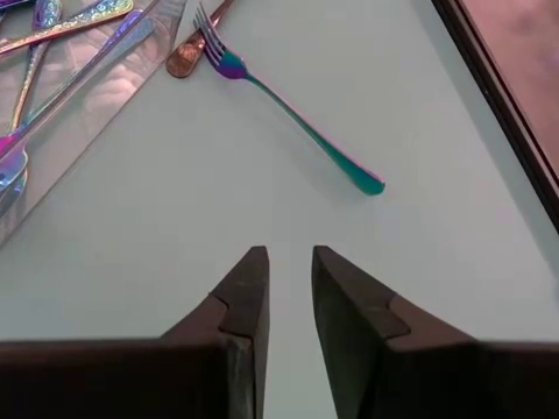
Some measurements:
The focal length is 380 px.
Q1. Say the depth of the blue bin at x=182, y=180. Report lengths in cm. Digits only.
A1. No blue bin visible.

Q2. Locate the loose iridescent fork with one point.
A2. x=287, y=111

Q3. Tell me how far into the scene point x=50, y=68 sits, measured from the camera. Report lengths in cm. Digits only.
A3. 24.9

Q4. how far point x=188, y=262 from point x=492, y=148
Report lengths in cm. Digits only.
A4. 30.8

